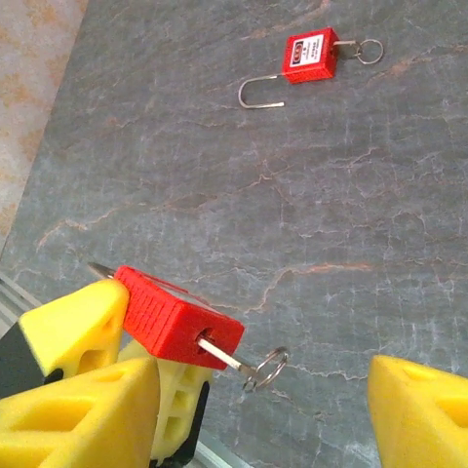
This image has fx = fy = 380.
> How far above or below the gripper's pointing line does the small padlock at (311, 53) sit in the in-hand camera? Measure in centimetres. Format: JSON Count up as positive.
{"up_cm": 6.7}
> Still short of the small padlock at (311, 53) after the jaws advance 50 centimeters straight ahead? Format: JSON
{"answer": false}
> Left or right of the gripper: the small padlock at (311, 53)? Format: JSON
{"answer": "right"}
